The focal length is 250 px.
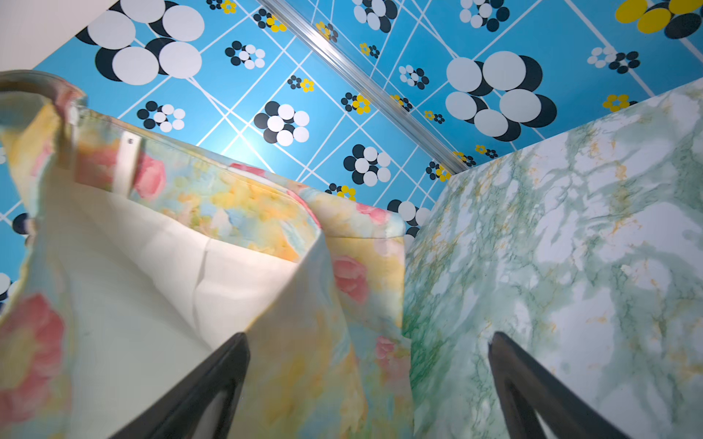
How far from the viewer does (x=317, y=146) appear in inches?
26.45

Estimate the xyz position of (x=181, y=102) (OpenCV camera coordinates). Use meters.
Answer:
(-0.444, -0.235, 0.597)

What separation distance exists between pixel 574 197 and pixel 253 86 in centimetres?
70.9

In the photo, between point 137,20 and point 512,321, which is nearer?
point 512,321

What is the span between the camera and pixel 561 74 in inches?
16.07

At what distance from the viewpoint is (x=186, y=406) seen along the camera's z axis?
0.065 metres

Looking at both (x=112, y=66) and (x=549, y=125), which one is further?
(x=112, y=66)

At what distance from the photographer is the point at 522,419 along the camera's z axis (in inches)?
3.11

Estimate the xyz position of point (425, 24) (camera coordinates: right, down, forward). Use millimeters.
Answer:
(119, -331, 479)

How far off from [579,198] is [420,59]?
40.4 cm

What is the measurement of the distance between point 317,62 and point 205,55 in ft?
0.921

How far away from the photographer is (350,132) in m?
0.702

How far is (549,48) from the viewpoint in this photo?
1.285ft

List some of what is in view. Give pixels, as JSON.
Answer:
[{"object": "floral cloth", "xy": [248, 202]}]

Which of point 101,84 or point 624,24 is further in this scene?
point 101,84

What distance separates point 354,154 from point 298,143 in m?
0.154

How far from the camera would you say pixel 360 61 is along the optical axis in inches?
26.20

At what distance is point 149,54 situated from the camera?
59.0 centimetres
